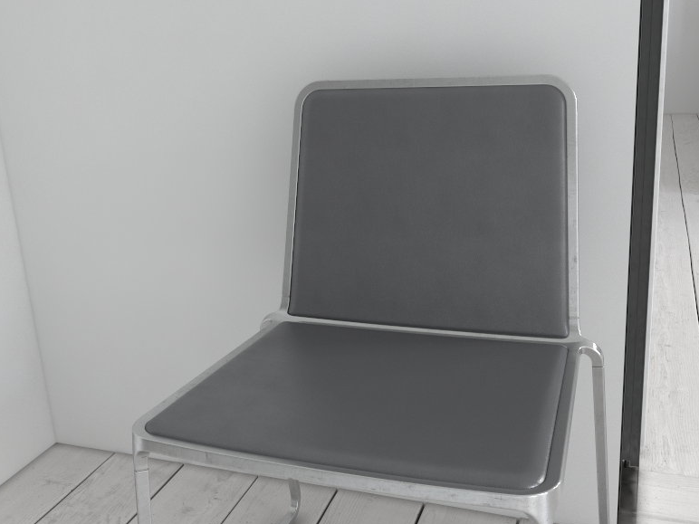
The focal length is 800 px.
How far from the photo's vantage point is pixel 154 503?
157cm

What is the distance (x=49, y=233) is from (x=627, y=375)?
46.6 inches

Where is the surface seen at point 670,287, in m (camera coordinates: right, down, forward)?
(1.00, 0.08, 2.51)

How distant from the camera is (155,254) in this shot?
1559 millimetres

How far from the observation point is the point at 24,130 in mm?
1573

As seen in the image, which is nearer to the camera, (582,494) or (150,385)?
(582,494)

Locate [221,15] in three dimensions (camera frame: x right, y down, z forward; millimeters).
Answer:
(-219, -420, 1358)

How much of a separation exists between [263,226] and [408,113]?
41 cm

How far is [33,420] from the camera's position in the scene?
1737 mm

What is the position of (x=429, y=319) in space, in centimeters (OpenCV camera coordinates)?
(12, 8, 118)

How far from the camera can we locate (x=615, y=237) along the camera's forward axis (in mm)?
1250

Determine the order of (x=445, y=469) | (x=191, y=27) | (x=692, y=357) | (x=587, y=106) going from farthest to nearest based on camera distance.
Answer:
(x=692, y=357) > (x=191, y=27) > (x=587, y=106) > (x=445, y=469)

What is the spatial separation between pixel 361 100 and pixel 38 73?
0.70 m

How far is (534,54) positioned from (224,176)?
23.0 inches

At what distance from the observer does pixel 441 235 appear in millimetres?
1167

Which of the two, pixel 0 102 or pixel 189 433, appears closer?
pixel 189 433

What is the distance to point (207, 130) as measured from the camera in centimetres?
144

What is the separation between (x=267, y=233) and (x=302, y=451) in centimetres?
67

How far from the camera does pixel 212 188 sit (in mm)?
1469

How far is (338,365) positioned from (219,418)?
0.20 m

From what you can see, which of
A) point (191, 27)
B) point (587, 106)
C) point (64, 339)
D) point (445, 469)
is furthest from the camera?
point (64, 339)

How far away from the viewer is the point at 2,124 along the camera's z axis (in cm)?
159
